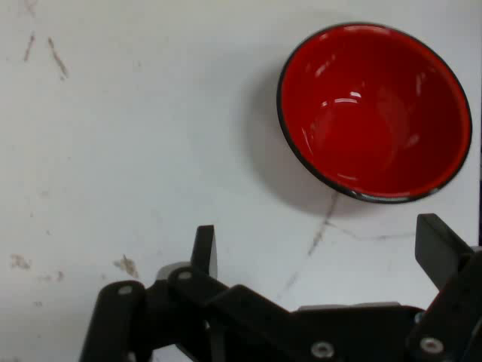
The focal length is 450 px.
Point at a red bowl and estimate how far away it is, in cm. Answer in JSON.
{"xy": [376, 112], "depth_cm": 41.1}
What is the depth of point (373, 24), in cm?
37.7
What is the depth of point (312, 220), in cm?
38.6
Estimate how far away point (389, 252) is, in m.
0.384
